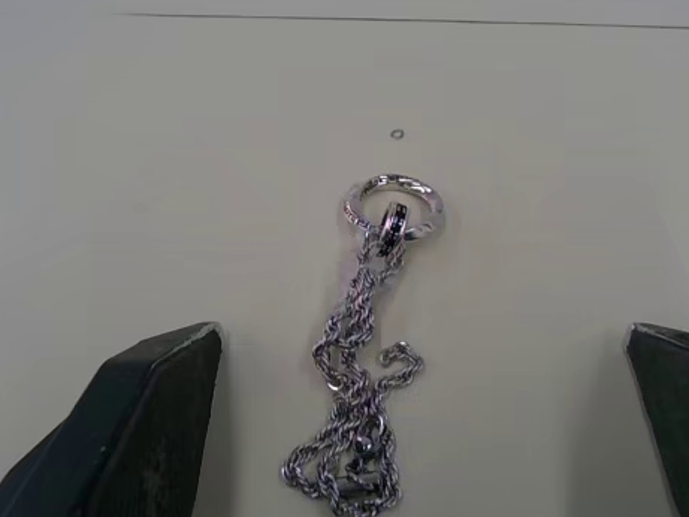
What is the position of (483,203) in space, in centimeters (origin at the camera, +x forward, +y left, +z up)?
(12.1, -2.9, 1.1)

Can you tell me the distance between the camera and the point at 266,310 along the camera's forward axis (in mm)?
109

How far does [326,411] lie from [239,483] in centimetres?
1.8

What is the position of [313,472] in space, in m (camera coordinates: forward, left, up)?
(0.091, 0.005, -0.034)

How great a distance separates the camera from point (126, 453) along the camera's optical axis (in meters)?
0.064

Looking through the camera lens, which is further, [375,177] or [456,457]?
[375,177]

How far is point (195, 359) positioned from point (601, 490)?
0.065 m

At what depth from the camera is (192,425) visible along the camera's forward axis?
0.267ft

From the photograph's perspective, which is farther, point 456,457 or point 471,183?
point 471,183

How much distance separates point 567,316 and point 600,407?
0.018 meters

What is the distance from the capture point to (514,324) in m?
0.105

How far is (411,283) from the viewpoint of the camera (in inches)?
4.36

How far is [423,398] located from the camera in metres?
0.098

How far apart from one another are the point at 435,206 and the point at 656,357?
0.051 meters

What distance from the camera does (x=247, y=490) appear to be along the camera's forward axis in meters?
0.091

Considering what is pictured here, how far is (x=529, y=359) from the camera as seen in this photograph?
0.333ft

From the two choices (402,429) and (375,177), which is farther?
(375,177)
